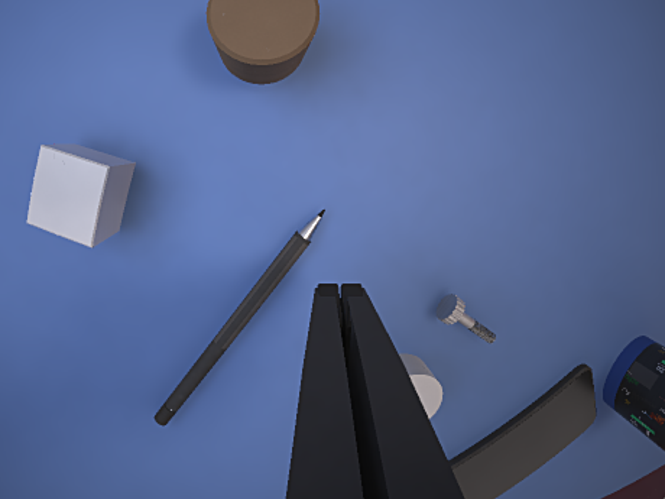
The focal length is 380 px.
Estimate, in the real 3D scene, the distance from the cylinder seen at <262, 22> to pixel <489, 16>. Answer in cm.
roughly 12.1 centimetres
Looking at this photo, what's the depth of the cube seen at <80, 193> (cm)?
roughly 11.5 centimetres
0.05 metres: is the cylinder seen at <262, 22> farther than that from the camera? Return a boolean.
true
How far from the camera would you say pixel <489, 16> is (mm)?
roughly 155 millimetres
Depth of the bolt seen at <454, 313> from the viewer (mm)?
roughly 175 millimetres
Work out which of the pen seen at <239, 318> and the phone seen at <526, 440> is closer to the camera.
the pen
